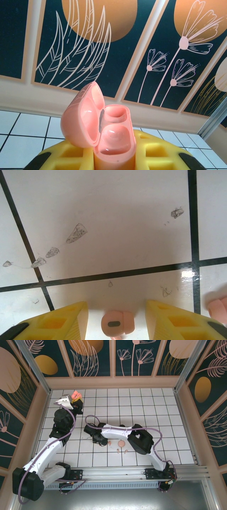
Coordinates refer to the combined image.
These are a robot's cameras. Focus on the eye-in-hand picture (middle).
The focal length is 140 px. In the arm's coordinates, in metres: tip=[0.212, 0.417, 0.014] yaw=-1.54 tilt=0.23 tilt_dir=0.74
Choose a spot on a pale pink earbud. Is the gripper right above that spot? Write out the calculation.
Pale pink earbud: pixel (117, 324)
Where the gripper would land: (116, 308)
Error right in the picture ≈ 0.002 m
Error up in the picture ≈ -0.006 m
Picture right, in the arm's axes = (cos(yaw), sin(yaw)) = (cos(-1.54), sin(-1.54)) = (0.031, -1.000)
Picture up, in the arm's axes = (-sin(yaw), cos(yaw)) = (1.000, 0.031)
Move = error right × picture right + error up × picture up = 0.002 × (0.031, -1.000) + (-0.006) × (1.000, 0.031) = (-0.006, -0.002) m
New position = tip + move = (0.212, 0.417) + (-0.006, -0.002) = (0.206, 0.415) m
Distance to move = √((-0.006)² + (-0.002)²) = 0.006 m
Lined up (within 0.02 m)? 0.006 < 0.02, so yes
